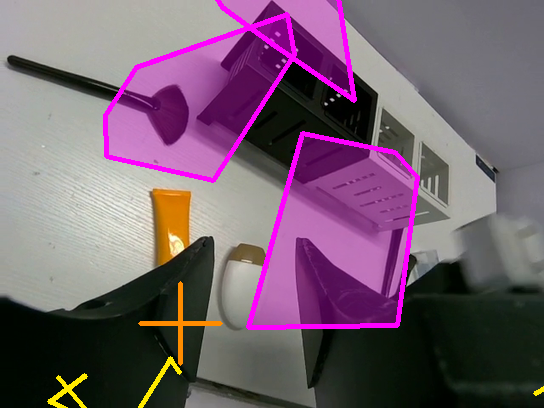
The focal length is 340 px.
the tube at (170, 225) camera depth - 37.7 centimeters
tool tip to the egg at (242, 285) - 26.6 centimeters
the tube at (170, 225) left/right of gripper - Left
